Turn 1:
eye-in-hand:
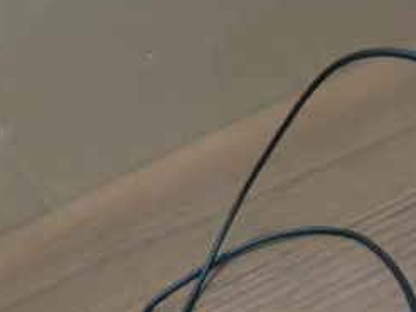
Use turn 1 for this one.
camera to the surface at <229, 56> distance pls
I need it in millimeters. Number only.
620

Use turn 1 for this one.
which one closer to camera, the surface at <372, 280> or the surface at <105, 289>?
surface at <372, 280>

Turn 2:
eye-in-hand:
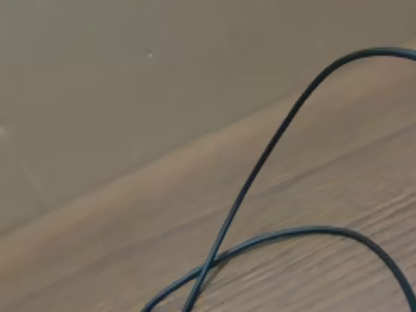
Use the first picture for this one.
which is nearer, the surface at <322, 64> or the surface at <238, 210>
surface at <238, 210>

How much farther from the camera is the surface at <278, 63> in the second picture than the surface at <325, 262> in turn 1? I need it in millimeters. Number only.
242

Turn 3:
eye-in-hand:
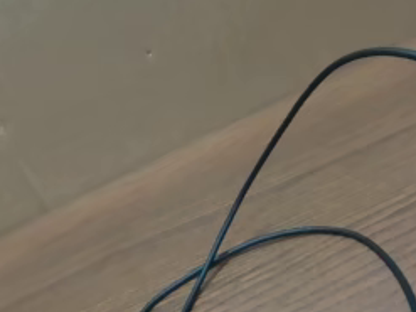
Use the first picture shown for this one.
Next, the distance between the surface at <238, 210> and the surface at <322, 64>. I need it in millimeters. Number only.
247

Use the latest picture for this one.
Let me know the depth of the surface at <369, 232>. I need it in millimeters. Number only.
397

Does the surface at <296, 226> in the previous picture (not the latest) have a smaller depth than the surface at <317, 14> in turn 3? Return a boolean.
True

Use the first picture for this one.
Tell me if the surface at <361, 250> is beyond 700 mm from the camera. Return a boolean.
False

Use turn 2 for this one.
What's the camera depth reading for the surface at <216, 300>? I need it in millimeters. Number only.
398

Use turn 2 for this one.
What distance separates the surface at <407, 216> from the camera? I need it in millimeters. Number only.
396

